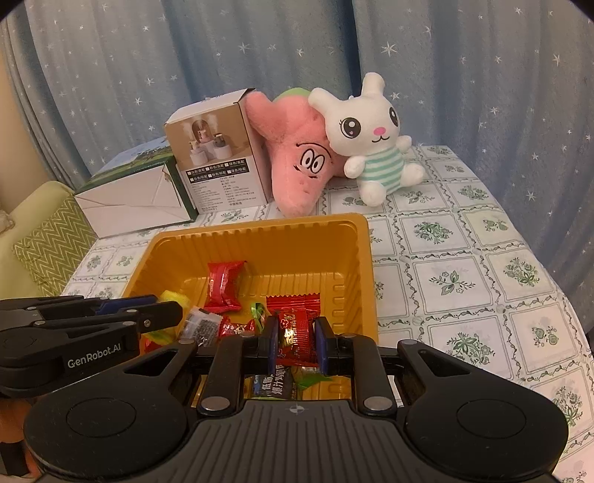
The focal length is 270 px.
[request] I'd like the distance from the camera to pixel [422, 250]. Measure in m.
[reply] 0.318
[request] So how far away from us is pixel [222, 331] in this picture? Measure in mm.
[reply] 268
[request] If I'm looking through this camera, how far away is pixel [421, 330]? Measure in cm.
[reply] 24.8
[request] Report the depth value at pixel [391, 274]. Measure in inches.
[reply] 12.0
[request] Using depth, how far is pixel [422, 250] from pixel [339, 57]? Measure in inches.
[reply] 15.9
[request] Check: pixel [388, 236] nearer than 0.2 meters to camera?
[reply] Nope
